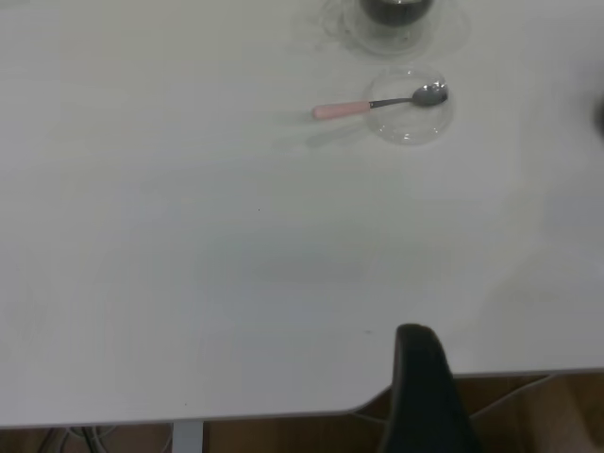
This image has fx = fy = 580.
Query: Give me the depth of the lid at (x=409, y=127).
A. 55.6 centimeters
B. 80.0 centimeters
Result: A
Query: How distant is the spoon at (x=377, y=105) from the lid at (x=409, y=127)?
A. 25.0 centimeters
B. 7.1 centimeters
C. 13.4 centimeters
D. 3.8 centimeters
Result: D
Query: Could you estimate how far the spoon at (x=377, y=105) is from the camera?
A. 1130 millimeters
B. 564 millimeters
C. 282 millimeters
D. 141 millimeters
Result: B
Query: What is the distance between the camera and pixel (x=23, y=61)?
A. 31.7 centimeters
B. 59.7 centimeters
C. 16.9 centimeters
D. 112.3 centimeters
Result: B
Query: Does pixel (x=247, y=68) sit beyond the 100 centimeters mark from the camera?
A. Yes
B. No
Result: B
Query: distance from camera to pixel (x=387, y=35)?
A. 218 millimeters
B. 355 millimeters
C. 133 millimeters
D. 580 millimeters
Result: D
